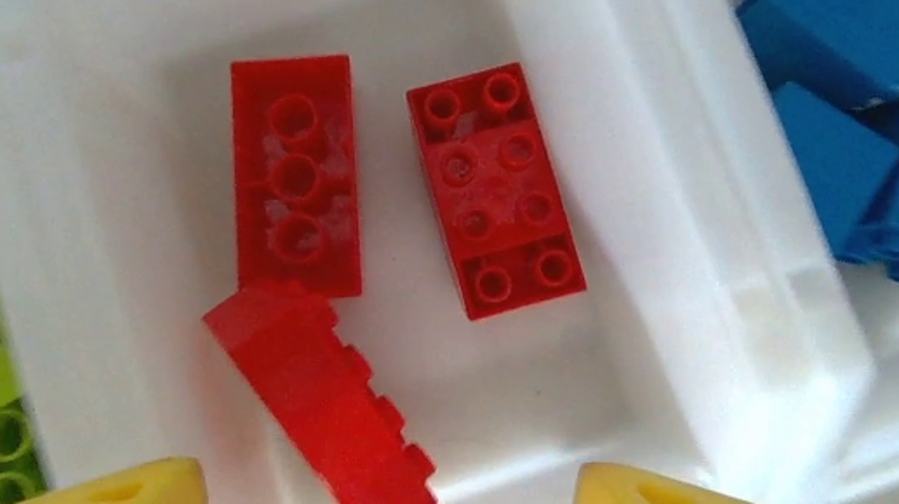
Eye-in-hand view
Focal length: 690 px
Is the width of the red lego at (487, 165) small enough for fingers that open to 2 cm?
No.
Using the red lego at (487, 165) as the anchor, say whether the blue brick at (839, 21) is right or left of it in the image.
Right.
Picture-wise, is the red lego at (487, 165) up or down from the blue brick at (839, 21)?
Down.
